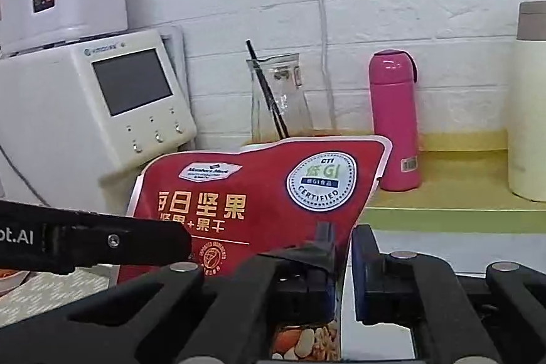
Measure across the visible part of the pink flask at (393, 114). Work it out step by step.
True size ≈ 20.2 cm
Endpoints: (392, 49), (396, 190)
Size in the image = √((396 − 392)² + (190 − 49)²) = 141 px
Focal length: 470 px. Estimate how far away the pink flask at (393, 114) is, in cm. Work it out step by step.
Depth = focal length × true size ÷ size in the image = 470 × 20.2 ÷ 141 = 67.3 cm
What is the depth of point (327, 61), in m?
0.768
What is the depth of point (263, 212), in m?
0.169
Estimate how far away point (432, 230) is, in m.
0.423
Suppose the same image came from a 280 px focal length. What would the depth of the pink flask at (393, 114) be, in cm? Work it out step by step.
Depth = focal length × true size ÷ size in the image = 280 × 20.2 ÷ 141 = 40.1 cm
